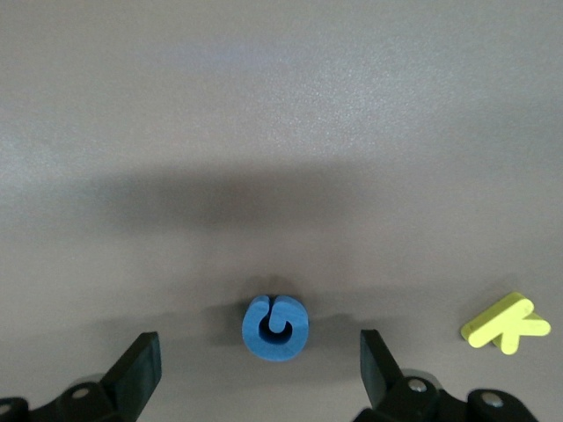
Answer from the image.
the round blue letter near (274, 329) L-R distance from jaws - Right 0.6 centimeters
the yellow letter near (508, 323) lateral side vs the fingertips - Right
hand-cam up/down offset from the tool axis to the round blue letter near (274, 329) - Up 0.6 centimeters
